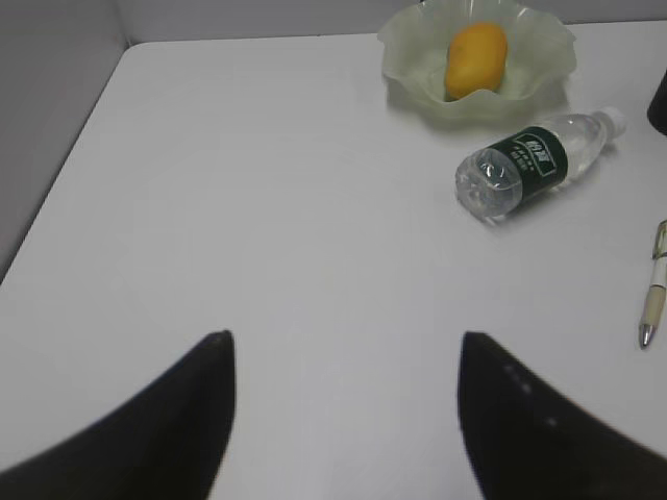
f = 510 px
(1) From where this photo was taken, how far away is point <403, 316>?
a: 15 in b: 8 in c: 30 in d: 58 in
Solution: a
(2) Is the gap between the camera and point <417, 254> smaller than 30 in?
a: Yes b: No
Solution: a
(3) What's the distance from my viewpoint to point <647, 391>?
a: 14 in b: 9 in
Solution: a
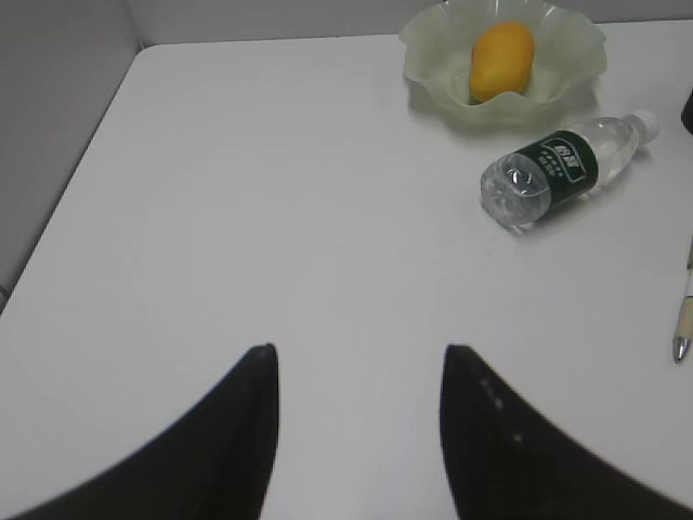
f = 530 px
(4) From where this photo was taken, how far away is point <375, 493>?
a: 13 in b: 22 in c: 39 in d: 7 in
Solution: a
(5) Is the gap between the camera and point <376, 50> smaller than 20 in?
a: Yes b: No
Solution: b
(6) What's the distance from my viewpoint to point <313, 397>?
a: 14 in b: 31 in c: 67 in
Solution: a
